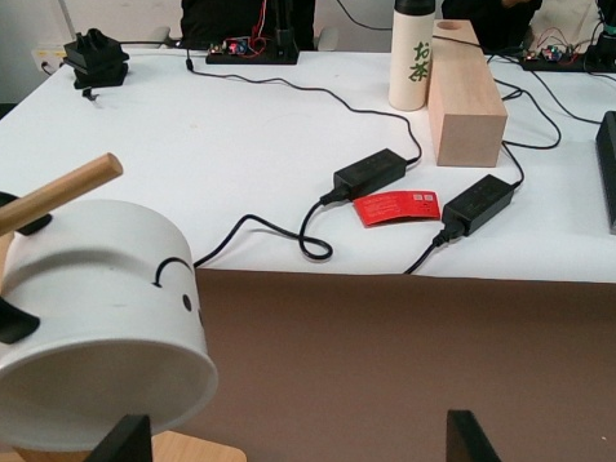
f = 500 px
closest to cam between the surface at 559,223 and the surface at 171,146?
The surface at 559,223
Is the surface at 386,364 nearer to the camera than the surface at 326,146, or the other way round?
The surface at 386,364
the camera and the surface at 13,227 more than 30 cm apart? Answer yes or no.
No
